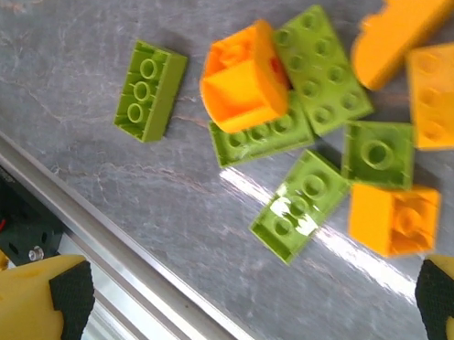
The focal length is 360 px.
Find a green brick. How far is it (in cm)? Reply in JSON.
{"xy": [156, 70], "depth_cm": 23.6}
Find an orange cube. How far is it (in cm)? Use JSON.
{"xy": [394, 222], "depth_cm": 17.5}
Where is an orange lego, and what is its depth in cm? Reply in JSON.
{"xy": [418, 6], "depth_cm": 15.6}
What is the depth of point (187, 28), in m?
0.250
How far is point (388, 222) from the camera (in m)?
0.170
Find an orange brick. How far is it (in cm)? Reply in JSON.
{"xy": [448, 85], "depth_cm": 16.4}
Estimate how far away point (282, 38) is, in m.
0.197
